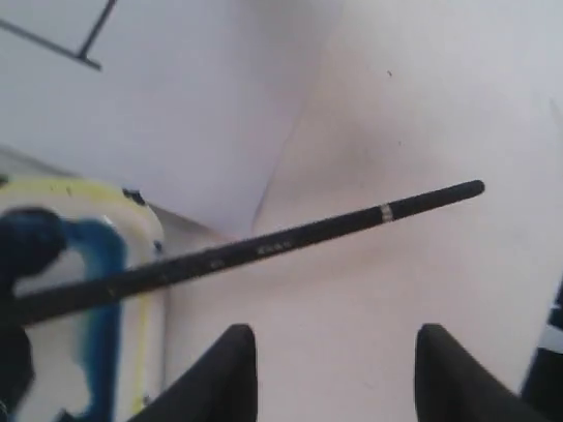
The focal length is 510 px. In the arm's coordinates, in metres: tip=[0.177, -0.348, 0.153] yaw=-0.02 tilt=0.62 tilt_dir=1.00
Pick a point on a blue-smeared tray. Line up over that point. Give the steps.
Blue-smeared tray: at (67, 230)
Where the gripper would land: (237, 334)
Gap right in the picture ≈ -0.074 m
Gap up in the picture ≈ 0.046 m
Picture right, in the arm's axes = (cos(yaw), sin(yaw)) = (cos(-0.02), sin(-0.02)) = (1.000, -0.020)
Picture up, in the arm's axes = (-sin(yaw), cos(yaw)) = (0.020, 1.000)
Move = gap right · picture right + gap up · picture up = -0.074 · (1.000, -0.020) + 0.046 · (0.020, 1.000) = (-0.073, 0.047) m
New position = tip + move = (0.177, -0.348) + (-0.073, 0.047) = (0.104, -0.301) m
Distance to move = √((-0.073)² + 0.047²) = 0.087 m
Already lined up (within 0.02 m)? 0.087 ≥ 0.02, so no
